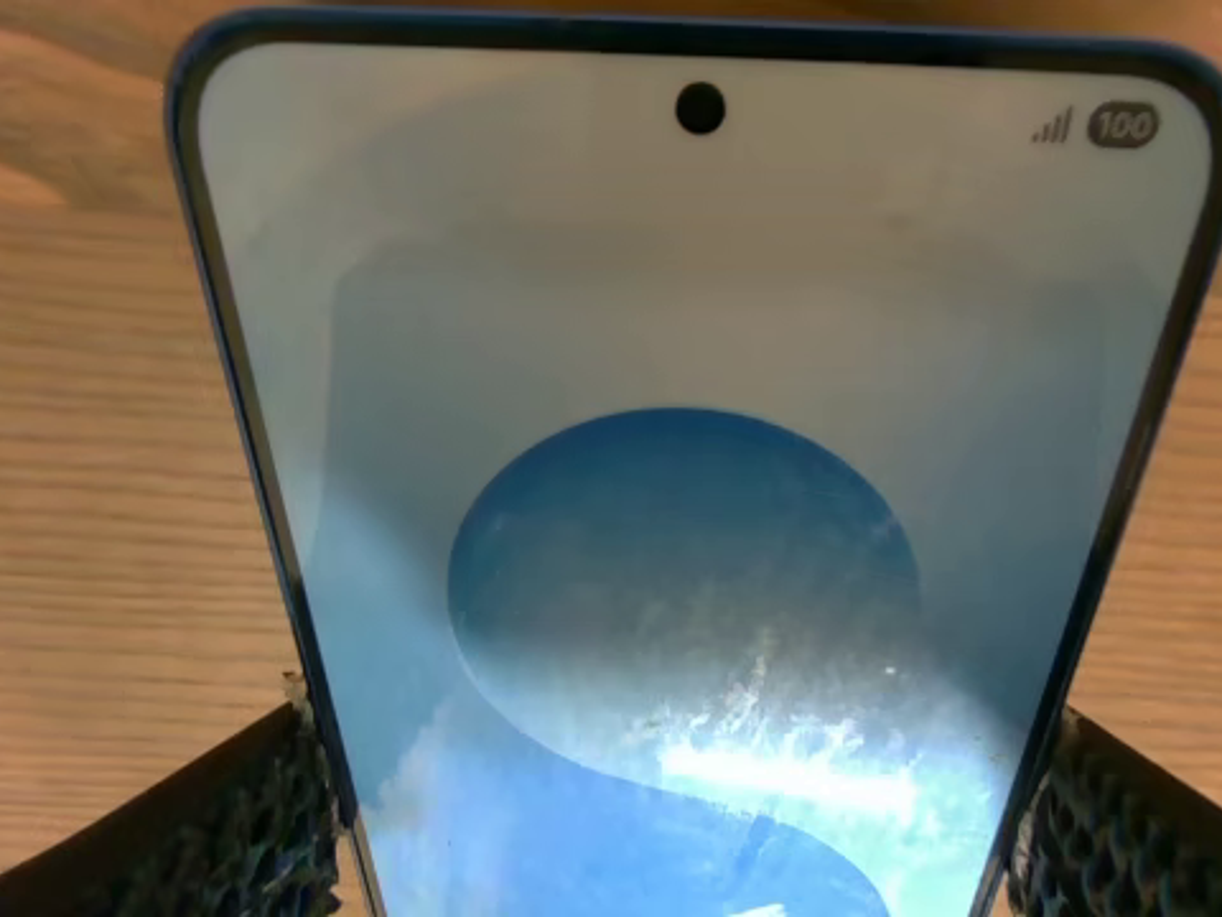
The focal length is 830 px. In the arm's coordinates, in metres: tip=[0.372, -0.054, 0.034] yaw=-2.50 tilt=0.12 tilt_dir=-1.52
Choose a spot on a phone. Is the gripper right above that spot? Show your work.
Phone: pixel (709, 301)
Going straight down, the gripper lands at: (680, 751)
Gap right in the picture ~ 0.001 m
Gap up in the picture ~ 0.054 m
Picture right, in the arm's axes = (cos(yaw), sin(yaw)) = (cos(-2.50), sin(-2.50)) = (-0.801, -0.598)
Picture up, in the arm's axes = (-sin(yaw), cos(yaw)) = (0.598, -0.801)
Move = gap right * picture right + gap up * picture up = 0.001 * (-0.801, -0.598) + 0.054 * (0.598, -0.801) = (0.031, -0.044) m
New position = tip + move = (0.372, -0.054) + (0.031, -0.044) = (0.403, -0.098) m
Length of the move = sqrt(0.031**2 + (-0.044)**2) = 0.054 m
Lined up (within 0.02 m)? 0.054 >= 0.02, so no
